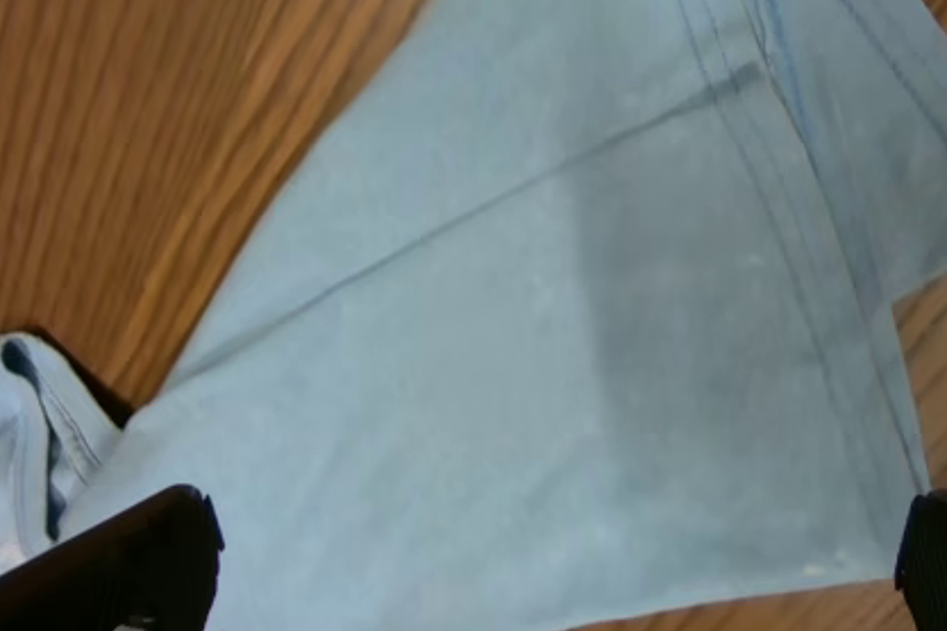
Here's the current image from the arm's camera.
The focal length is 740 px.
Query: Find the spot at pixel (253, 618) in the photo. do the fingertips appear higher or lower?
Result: higher
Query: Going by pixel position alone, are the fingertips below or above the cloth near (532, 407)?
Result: below
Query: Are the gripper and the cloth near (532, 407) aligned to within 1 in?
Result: nope
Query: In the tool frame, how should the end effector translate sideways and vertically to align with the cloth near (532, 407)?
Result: left by 0.4 in and down by 3.0 in
